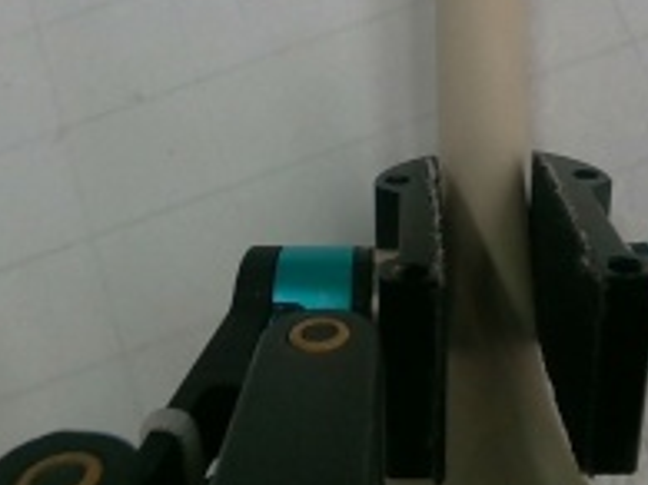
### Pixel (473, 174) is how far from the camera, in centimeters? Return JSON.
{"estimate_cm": 9.3}

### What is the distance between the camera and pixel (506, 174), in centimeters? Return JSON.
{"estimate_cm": 9.2}

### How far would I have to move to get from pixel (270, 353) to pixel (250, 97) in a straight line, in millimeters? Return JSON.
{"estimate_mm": 67}

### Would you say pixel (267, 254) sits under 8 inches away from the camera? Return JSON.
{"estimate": true}

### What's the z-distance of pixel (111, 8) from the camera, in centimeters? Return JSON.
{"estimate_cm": 12.8}

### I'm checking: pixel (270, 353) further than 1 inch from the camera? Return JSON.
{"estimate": true}

